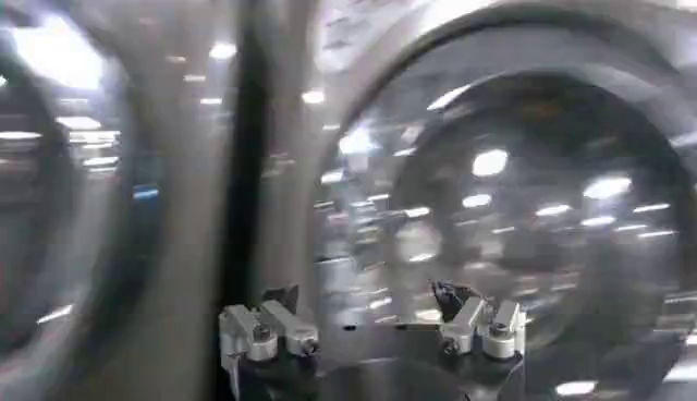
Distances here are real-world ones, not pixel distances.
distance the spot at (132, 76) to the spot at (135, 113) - 4cm
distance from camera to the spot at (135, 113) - 41cm
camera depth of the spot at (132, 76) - 40cm
